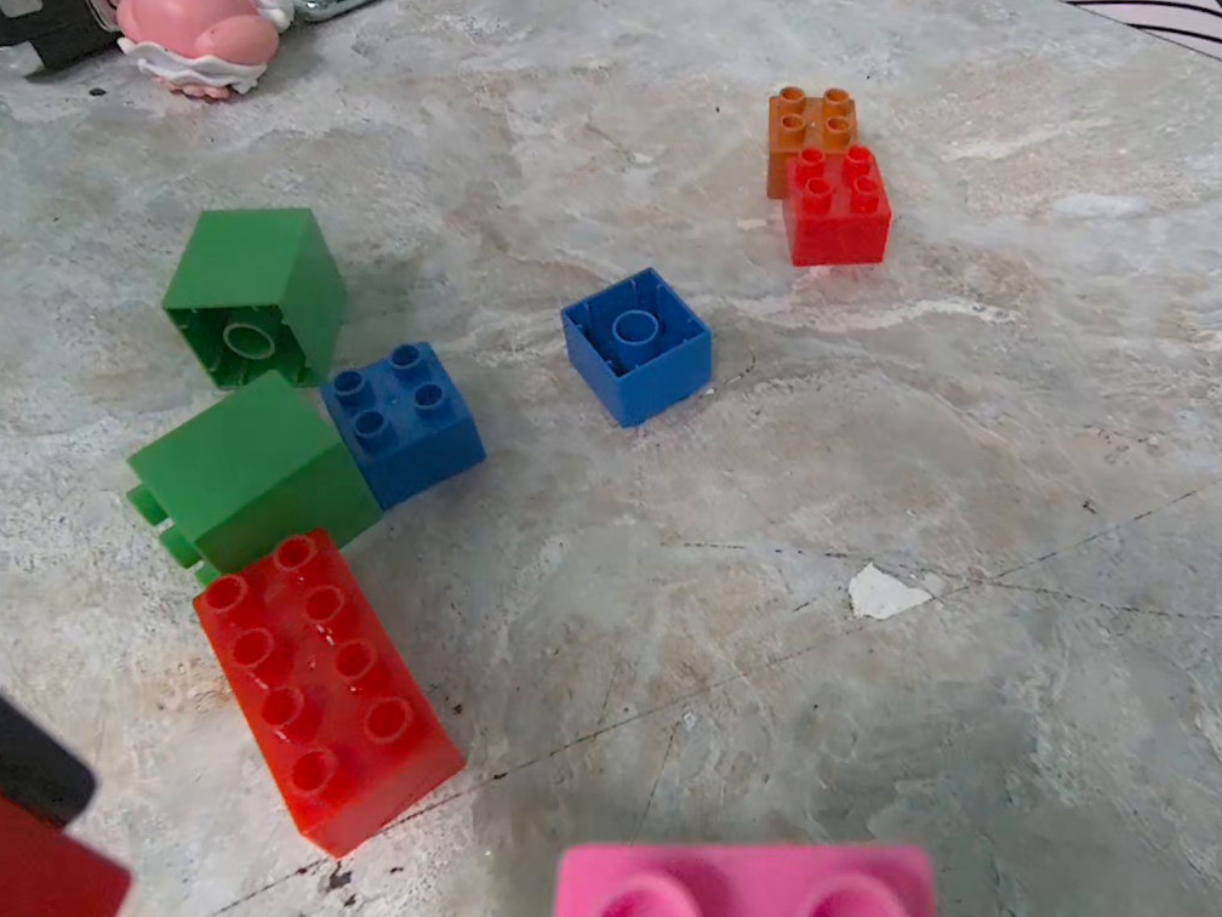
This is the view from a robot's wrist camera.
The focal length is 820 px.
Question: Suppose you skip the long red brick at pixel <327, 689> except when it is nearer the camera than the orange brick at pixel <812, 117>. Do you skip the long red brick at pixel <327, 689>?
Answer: No

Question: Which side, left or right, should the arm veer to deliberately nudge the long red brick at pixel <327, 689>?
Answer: Left

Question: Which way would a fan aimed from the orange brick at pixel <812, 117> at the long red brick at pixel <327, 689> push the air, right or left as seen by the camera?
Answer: Left

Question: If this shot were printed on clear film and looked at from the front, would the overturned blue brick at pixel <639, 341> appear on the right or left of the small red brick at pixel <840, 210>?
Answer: Left

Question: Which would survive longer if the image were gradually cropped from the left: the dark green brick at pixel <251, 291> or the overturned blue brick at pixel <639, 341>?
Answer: The overturned blue brick

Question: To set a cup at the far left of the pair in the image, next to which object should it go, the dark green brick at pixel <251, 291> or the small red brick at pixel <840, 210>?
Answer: The dark green brick

